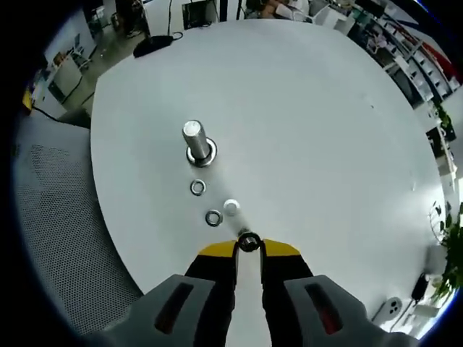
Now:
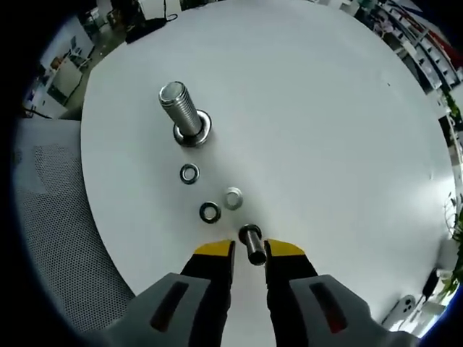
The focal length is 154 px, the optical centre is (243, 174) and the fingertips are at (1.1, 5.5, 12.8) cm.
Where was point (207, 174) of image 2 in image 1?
[212, 188]
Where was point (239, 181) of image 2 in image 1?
[239, 194]
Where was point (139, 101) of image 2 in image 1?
[149, 118]
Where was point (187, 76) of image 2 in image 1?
[192, 96]
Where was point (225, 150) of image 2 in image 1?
[227, 168]
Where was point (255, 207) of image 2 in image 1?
[250, 215]
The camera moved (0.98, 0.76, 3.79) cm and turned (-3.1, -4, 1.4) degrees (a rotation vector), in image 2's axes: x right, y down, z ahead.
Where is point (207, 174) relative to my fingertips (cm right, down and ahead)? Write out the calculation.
Same point in image 1: (212, 188)
Lens distortion: small
Without the rotation = (212, 188) rotated by (3.1, 4, -1.4) degrees = (223, 180)
Disparity in x = 223 − 207 = 16 px
Pixels from centre = 223 − 243 = -20 px
Depth = (focal length × move right − pixels from centre × move ahead) ÷ disparity = (154 × 0.98 − (-20) × 3.79) ÷ 16 = (150.92 − (-75.8)) ÷ 16 = 226.72 ÷ 16 = 14.2 cm
Right of the camera = (x − centre x) × depth ÷ focal length = (207 − 243) × 14.2 ÷ 154 = -3.3 cm
Down from the camera = (y − centre y) × depth ÷ focal length = (174 − 174) × 14.2 ÷ 154 = 0.0 cm
From the fingertips = (right, down, depth) − fingertips = (-3.3, 0.0, 14.2) − (1.1, 5.5, 12.8) = (-4.4, -5.5, 1.4) cm
Is that point where the fingertips would close? no
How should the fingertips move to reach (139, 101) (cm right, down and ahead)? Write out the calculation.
Same point in image 1: (149, 118)
Lens distortion: too large to triangulate
Estimated depth ≈ 15.0 cm
Right of the camera ≈ -13.6 cm
Down from the camera ≈ -9.6 cm
From the fingertips = (right, down, depth) − fingertips = (-13.6, -9.6, 15.0) − (1.1, 5.5, 12.8) = (-14.7, -15.1, 2.2) cm
Is that point where the fingertips would close? no
